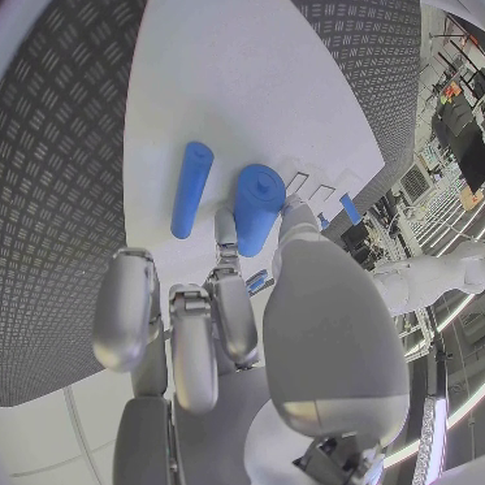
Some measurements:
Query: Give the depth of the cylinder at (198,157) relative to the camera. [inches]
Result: 2.7
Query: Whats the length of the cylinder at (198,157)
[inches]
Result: 1.8
